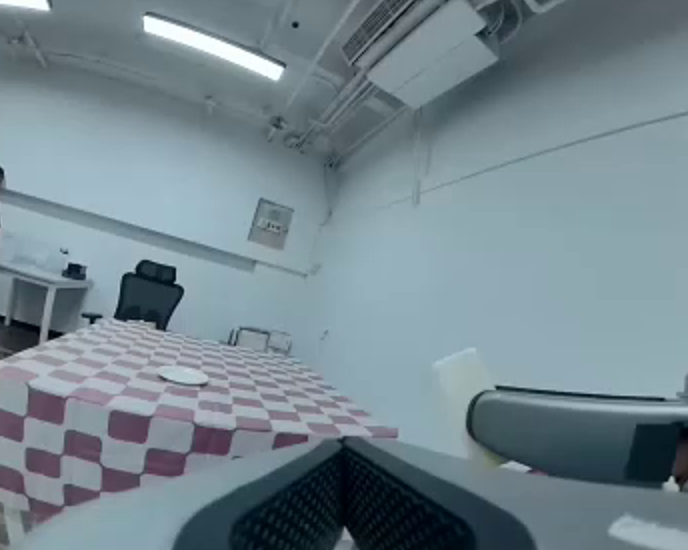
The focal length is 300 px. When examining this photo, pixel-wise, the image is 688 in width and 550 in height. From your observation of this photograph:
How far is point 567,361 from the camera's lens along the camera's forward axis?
45.79 inches

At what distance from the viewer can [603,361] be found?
1027 mm

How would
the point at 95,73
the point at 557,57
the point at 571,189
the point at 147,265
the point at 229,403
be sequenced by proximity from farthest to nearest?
1. the point at 95,73
2. the point at 147,265
3. the point at 557,57
4. the point at 571,189
5. the point at 229,403

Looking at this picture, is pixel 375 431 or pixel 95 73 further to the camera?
pixel 95 73

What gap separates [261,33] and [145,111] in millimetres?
1704

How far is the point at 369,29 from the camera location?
1800 millimetres

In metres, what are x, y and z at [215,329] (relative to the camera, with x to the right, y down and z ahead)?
(-1.530, 0.632, 3.364)

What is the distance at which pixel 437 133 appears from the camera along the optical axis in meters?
2.43

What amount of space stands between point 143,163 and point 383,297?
302.5 cm

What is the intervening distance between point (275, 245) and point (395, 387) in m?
2.35

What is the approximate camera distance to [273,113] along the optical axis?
10.628 feet

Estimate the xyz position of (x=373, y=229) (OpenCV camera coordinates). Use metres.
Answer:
(0.276, -0.439, 2.858)

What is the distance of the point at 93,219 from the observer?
9.059 feet

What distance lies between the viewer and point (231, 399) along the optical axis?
0.74 meters

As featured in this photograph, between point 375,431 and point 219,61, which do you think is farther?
point 219,61

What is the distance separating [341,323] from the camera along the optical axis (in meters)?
2.88

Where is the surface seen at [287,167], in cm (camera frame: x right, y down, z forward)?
(-71.8, -138.9, 373.4)

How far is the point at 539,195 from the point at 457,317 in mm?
846

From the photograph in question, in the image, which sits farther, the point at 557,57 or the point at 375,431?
the point at 557,57

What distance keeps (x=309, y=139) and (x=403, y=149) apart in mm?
1335

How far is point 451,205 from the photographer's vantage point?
6.820 feet

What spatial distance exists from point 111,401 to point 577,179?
2020mm

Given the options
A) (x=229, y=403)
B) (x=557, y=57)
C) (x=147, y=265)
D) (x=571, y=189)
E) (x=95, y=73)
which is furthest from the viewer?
(x=95, y=73)
